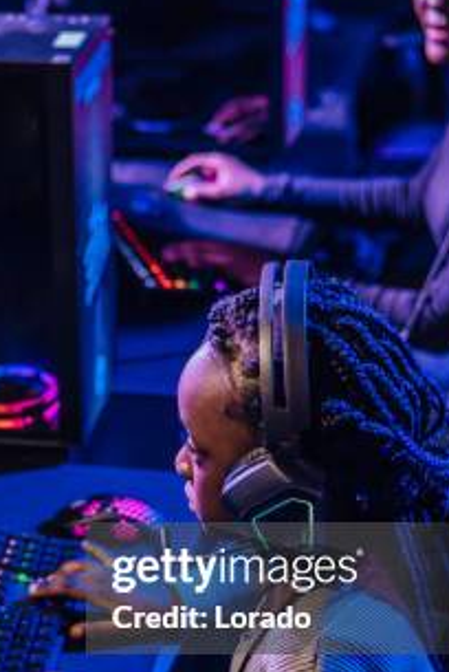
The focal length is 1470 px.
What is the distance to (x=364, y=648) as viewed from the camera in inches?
42.5

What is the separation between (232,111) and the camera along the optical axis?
2.42 meters

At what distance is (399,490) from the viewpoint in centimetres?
113

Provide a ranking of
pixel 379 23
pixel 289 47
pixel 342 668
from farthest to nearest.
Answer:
pixel 379 23, pixel 289 47, pixel 342 668

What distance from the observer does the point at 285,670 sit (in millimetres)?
1072

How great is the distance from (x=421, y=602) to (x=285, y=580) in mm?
120

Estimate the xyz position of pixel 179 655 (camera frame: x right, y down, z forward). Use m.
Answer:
(-0.04, 0.31, 1.42)

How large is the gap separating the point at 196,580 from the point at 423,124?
7.33 feet

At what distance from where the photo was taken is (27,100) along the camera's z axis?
1.55 meters

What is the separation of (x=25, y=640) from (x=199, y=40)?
4.42 ft

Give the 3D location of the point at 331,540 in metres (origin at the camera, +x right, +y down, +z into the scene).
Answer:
(0.08, 0.16, 1.14)

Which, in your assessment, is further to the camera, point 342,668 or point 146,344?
point 146,344

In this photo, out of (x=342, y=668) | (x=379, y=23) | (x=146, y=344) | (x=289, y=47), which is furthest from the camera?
(x=379, y=23)

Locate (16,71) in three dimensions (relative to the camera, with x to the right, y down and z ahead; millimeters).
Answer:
(-217, -275, 1531)

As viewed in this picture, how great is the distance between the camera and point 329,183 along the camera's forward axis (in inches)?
86.8

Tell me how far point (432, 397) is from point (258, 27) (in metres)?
1.35

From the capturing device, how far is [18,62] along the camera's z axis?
1.53 metres

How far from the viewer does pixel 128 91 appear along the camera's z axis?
2470 millimetres

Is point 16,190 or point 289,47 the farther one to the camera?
point 289,47

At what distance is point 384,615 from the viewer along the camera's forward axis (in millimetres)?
1117

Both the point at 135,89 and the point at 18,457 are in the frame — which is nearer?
the point at 18,457

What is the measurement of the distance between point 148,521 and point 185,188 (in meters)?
0.73

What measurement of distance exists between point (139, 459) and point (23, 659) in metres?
0.42
